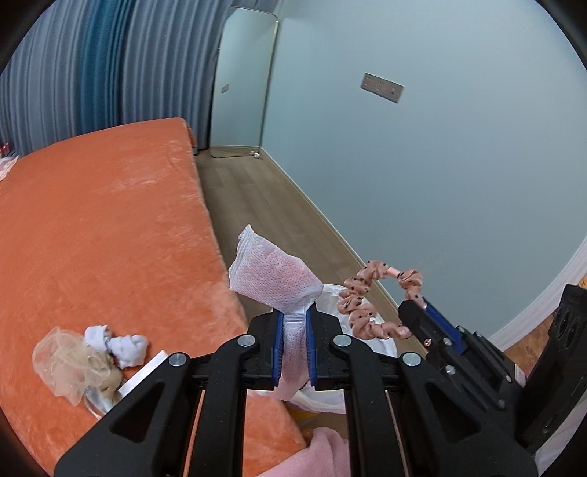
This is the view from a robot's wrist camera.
Question: Locate a white tissue and estimate the distance from the camera (cm).
Answer: (272, 279), 10.1 cm

Question: Find out if the white wad at (121, 343) is farther than 60 cm from the camera
Answer: No.

Question: What's the depth of the orange bed at (103, 228) in this frame, in cm? Just the number.
Answer: 44.3

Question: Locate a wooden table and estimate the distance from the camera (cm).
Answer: No wooden table visible.

Question: From the camera's point of view, is the bin more than 30 cm away?
Answer: Yes.

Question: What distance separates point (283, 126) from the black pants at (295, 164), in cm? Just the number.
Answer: Black pants not visible.

